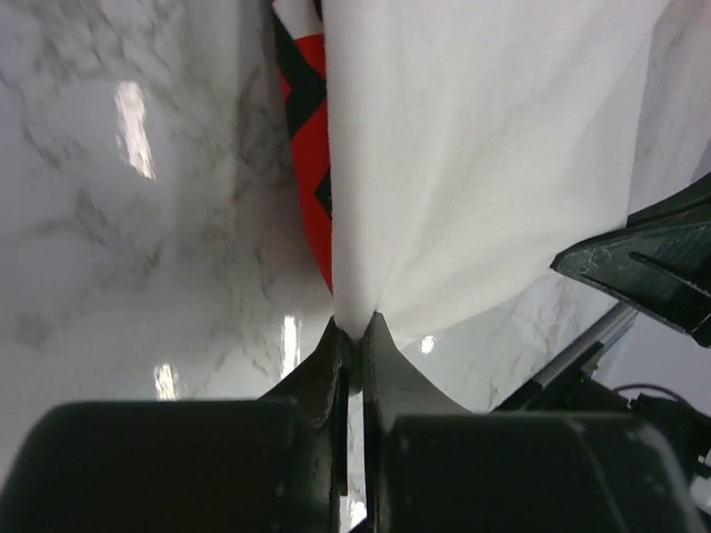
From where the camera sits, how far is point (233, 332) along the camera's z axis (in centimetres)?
14.3

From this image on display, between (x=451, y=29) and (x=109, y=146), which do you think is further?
(x=451, y=29)

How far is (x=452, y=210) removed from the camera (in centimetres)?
18.2

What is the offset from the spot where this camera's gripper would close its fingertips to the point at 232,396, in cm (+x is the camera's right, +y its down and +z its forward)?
(-4.4, 2.7, 0.5)

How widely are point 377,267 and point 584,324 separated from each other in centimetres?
43.6

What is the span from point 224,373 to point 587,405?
47.6cm

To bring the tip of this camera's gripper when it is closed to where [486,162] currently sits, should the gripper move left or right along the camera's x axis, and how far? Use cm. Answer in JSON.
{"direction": "right", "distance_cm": 5.6}

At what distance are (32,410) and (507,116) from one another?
0.646 feet

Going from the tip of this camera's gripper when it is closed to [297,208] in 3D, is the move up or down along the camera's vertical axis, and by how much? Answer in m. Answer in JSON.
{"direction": "up", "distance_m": 0.038}

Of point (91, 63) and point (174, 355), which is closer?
point (91, 63)

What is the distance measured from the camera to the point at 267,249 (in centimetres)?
13.8

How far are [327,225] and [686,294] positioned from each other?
0.202 m

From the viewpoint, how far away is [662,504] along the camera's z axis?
0.029 meters

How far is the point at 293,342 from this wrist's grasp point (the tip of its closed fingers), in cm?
3.0

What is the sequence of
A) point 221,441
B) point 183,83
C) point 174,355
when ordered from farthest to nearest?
point 174,355, point 183,83, point 221,441

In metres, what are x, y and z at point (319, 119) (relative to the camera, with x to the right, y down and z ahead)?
(-0.011, -0.040, 0.118)

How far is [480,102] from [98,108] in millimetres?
138

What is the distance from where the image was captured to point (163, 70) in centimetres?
9.8

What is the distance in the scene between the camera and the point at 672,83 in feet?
1.177

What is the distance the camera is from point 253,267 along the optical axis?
13.8cm

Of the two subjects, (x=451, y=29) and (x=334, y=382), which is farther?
(x=451, y=29)

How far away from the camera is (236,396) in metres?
0.155

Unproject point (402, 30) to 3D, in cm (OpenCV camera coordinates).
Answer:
(1.2, -7.1, 12.9)

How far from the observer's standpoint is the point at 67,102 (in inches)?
3.46

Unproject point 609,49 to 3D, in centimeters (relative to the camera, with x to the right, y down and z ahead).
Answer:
(13.5, -11.9, 23.5)

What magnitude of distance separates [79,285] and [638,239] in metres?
0.236

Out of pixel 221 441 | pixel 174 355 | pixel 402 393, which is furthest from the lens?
pixel 174 355
